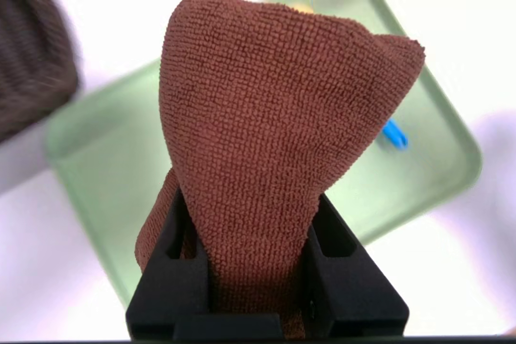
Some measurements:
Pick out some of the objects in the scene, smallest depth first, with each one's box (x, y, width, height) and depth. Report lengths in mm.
- blue plastic object: [382, 120, 26, 30], 301 mm
- green tray: [47, 0, 434, 305], 321 mm

